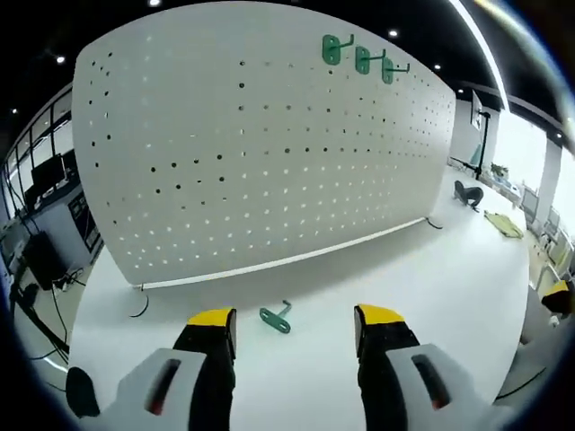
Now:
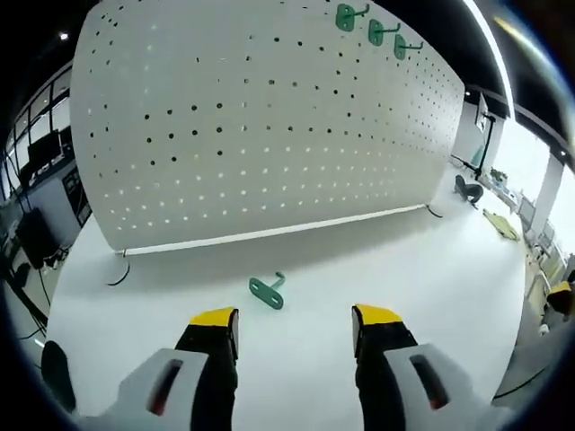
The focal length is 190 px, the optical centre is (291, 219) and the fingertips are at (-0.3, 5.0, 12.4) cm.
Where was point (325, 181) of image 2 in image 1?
[323, 214]
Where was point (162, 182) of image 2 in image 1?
[173, 226]
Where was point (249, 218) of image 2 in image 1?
[255, 253]
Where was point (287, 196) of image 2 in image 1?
[289, 231]
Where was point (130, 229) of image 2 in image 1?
[147, 267]
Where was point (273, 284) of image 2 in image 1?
[281, 312]
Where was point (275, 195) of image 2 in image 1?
[277, 231]
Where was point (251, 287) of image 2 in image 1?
[261, 316]
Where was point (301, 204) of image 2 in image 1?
[302, 236]
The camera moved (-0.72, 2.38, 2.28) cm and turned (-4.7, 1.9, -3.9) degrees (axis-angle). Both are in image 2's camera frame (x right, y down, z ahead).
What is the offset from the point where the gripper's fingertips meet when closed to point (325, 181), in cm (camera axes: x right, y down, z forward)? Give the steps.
Same point in image 1: (323, 214)
Lens distortion: small
Without the rotation = (323, 214) rotated by (4.7, -1.9, 3.9) degrees = (317, 200)
Shift in y = 200 - 181 = 19 px
Pixels from centre = 200 - 219 = -19 px
Depth = (focal length · move down - pixels from centre · move ahead) / shift = (190 · 2.38 - (-19) · 2.28) / 19 = (452.2 - (-43.32)) / 19 = 495.52 / 19 = 26.1 cm
Right of the camera = (x - centre x) · depth / focal length = (325 - 291) · 26.1 / 190 = 4.7 cm
Down from the camera = (y - centre y) · depth / focal length = (181 - 219) · 26.1 / 190 = -5.2 cm
From the fingertips = (right, down, depth) - fingertips = (4.7, -5.2, 26.1) - (-0.3, 5.0, 12.4) = (5.0, -10.2, 13.7) cm
Between the fingers? no
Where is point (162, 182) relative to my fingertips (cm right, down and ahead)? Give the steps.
Same point in image 1: (173, 226)
Lens distortion: too large to triangulate
Estimated depth ≈ 17.4 cm
Right of the camera ≈ -14.5 cm
Down from the camera ≈ -4.2 cm
From the fingertips = (right, down, depth) - fingertips = (-14.5, -4.2, 17.4) - (-0.3, 5.0, 12.4) = (-14.2, -9.2, 5.0) cm
Between the fingers? no
